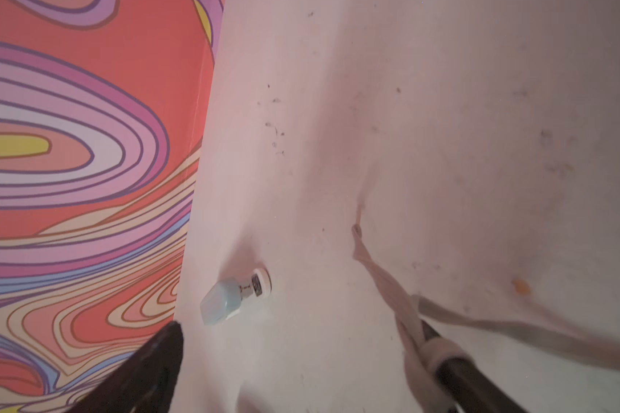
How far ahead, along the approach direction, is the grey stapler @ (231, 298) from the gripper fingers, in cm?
around 10 cm
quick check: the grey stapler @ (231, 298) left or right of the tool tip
left
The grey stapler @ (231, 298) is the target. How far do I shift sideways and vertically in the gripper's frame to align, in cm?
left: 6 cm, then down: 10 cm
